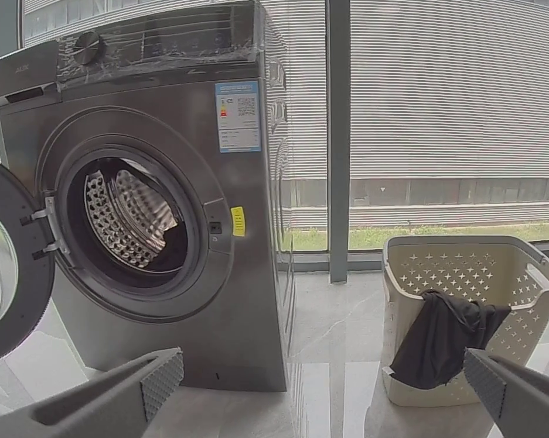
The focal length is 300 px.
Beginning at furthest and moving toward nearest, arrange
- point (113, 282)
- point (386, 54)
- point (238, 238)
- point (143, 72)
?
point (386, 54) → point (113, 282) → point (238, 238) → point (143, 72)

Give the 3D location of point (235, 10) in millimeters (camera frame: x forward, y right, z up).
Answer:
(405, -67, 316)

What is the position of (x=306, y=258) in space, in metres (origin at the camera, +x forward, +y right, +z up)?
(1.266, 0.130, -0.165)

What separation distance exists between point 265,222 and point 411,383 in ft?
1.38

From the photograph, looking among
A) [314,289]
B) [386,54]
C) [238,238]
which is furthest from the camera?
[314,289]

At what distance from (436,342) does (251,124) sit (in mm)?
490

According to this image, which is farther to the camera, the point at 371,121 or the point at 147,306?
the point at 371,121

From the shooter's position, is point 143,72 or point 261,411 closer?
point 143,72

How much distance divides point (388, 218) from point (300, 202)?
36.8cm

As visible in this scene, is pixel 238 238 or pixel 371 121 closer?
pixel 238 238

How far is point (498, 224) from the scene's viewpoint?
3.720ft

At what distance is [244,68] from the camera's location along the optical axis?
0.43 m

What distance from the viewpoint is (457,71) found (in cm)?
91.8

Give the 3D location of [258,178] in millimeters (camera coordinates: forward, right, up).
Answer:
(501, -28, 67)

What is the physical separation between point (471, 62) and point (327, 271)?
100.7cm

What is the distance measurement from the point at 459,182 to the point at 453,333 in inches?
33.14

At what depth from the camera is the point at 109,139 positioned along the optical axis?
0.52 metres

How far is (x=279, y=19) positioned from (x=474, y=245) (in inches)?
38.09

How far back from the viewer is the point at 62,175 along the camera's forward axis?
55.9 centimetres

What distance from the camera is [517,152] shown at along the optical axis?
999mm

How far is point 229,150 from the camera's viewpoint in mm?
488

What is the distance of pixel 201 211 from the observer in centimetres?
54.8

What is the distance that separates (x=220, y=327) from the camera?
0.64 m
